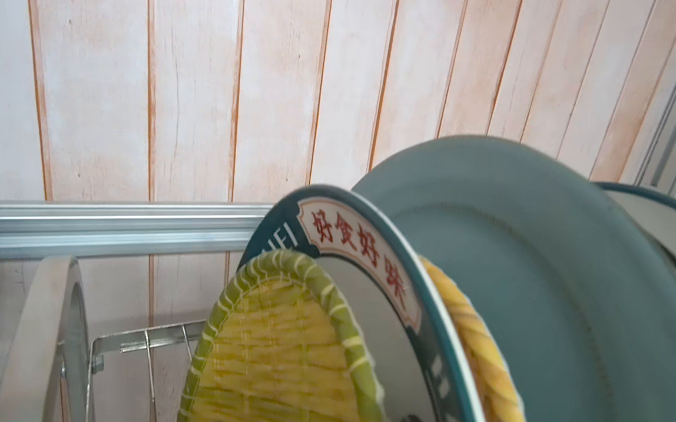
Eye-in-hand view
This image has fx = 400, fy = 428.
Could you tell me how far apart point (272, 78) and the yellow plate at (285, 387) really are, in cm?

25.9

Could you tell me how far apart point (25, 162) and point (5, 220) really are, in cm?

4.9

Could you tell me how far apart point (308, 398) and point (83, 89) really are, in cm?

27.4

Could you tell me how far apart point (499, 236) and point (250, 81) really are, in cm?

24.1

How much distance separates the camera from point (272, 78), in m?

0.335

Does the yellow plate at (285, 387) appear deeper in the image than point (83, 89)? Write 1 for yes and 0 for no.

0

